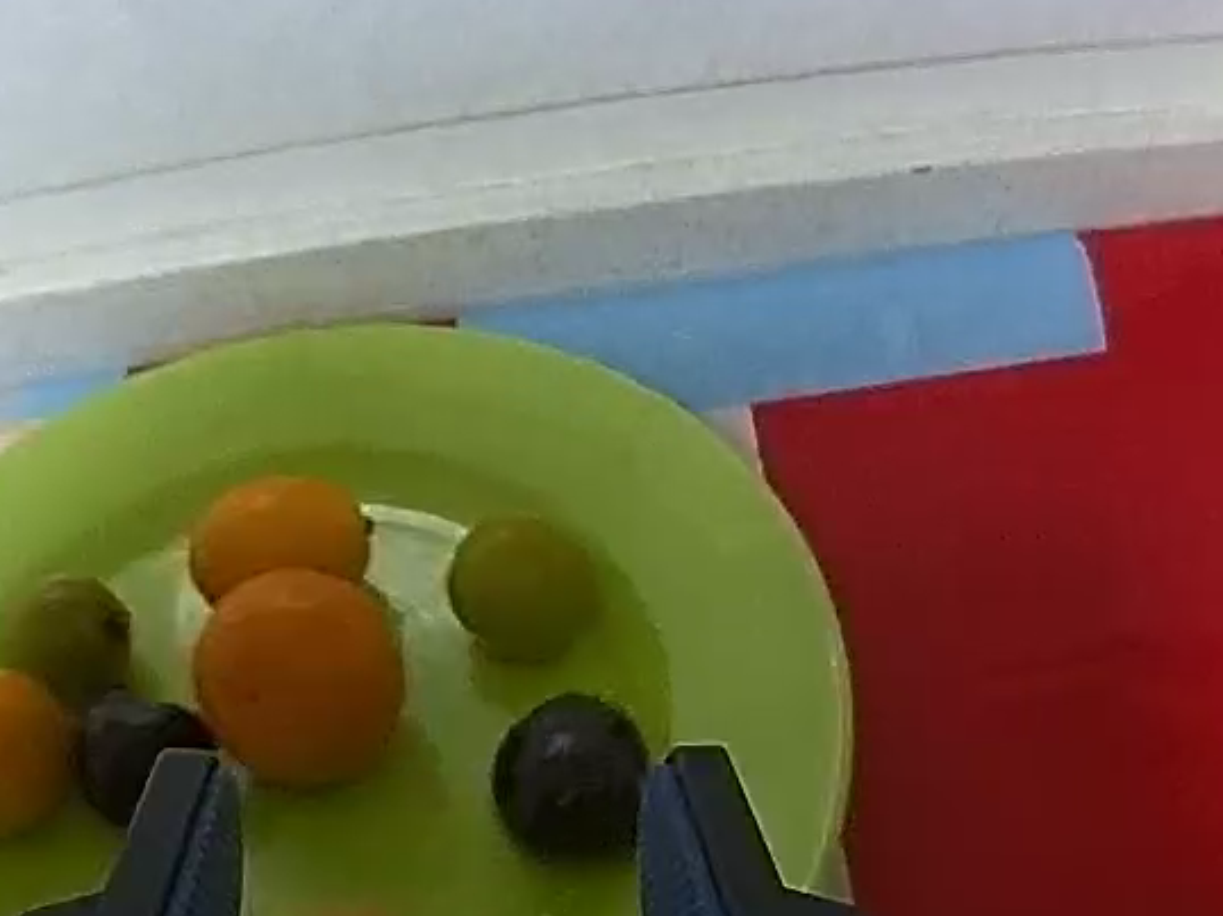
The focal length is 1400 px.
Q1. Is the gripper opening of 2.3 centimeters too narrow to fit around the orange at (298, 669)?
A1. yes

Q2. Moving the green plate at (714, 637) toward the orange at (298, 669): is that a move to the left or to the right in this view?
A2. left

